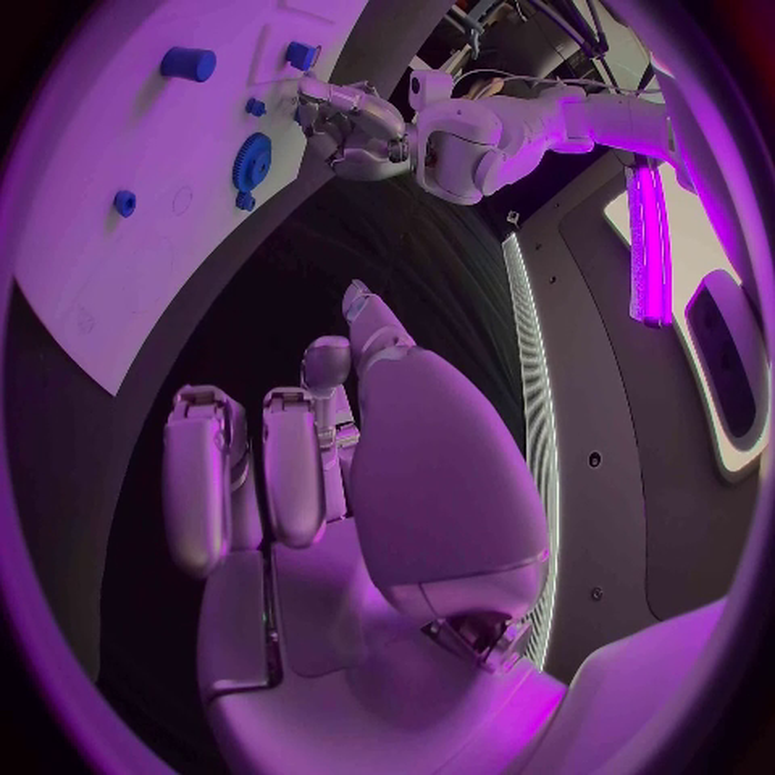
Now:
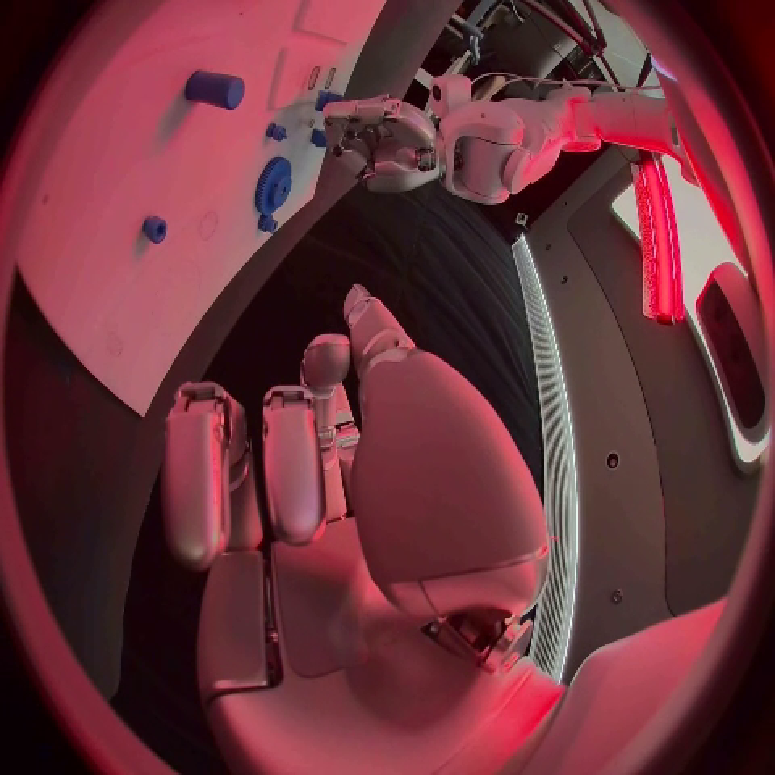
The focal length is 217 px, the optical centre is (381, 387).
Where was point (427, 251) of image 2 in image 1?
[415, 242]
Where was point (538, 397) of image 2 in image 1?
[522, 396]
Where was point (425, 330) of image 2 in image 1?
[409, 322]
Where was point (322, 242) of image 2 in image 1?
[308, 227]
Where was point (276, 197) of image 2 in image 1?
[255, 174]
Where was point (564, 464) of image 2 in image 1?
[546, 461]
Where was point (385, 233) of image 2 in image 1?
[373, 221]
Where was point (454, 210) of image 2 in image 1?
[445, 204]
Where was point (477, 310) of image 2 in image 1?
[463, 304]
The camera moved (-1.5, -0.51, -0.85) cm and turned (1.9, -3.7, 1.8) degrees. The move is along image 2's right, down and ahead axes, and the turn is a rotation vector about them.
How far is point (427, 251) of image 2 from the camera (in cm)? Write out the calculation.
In image 1: (415, 242)
Lens distortion: too large to triangulate
Depth by eye ≈ 115.3 cm
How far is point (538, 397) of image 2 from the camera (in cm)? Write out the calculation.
In image 1: (522, 396)
Lens distortion: too large to triangulate
Depth by eye ≈ 136.3 cm
